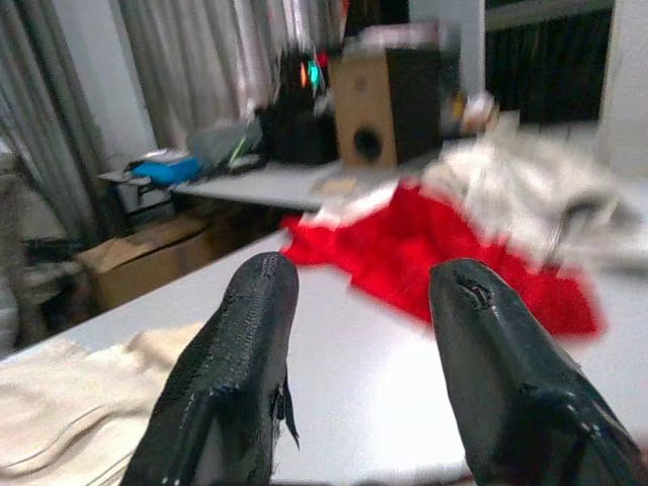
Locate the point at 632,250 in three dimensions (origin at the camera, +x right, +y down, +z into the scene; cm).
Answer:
(37.5, 1.0, 50.5)

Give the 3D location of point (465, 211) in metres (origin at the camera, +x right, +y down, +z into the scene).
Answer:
(0.206, -0.047, 0.616)

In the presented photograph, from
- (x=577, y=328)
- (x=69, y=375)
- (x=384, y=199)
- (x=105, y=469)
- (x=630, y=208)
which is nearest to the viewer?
(x=105, y=469)

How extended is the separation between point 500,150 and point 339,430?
0.57 meters

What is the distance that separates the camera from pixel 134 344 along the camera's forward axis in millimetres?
473

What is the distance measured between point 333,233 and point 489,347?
0.68m

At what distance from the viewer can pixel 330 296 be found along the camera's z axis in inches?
22.61

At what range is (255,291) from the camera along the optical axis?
0.08m

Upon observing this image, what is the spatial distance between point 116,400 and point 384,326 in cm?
29.9

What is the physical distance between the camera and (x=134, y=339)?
484 millimetres

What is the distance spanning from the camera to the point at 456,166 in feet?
2.34

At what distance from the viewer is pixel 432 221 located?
1.937 ft

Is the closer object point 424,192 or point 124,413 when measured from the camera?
point 124,413

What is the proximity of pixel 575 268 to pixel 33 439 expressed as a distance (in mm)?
586

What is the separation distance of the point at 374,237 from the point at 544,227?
0.25 meters

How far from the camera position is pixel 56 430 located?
0.25 meters

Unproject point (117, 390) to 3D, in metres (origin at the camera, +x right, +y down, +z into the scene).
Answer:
(-0.143, 0.101, 0.283)

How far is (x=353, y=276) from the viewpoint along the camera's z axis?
1.977 feet

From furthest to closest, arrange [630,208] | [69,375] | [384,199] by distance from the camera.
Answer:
1. [384,199]
2. [630,208]
3. [69,375]

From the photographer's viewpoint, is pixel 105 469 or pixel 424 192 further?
pixel 424 192

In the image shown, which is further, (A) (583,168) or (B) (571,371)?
(A) (583,168)

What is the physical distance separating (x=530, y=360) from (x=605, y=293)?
519 millimetres

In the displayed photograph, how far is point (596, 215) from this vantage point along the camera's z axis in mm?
562
